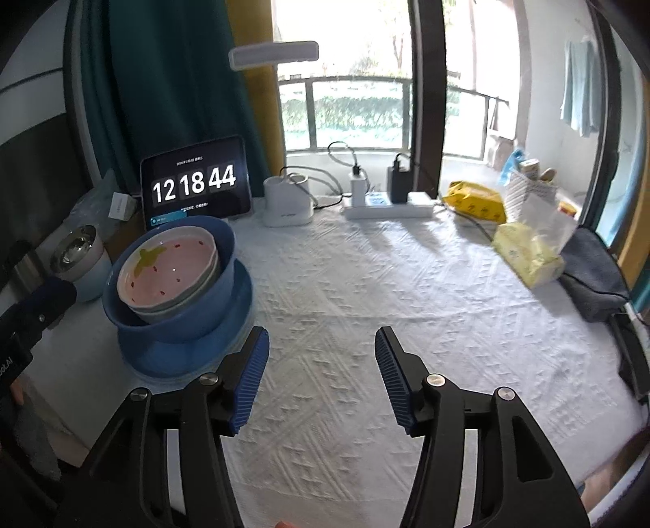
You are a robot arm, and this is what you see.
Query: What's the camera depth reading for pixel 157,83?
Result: Approximately 344 mm.
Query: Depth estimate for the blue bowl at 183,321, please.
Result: Approximately 183 mm.
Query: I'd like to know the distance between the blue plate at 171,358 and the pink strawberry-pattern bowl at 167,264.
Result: Approximately 109 mm.
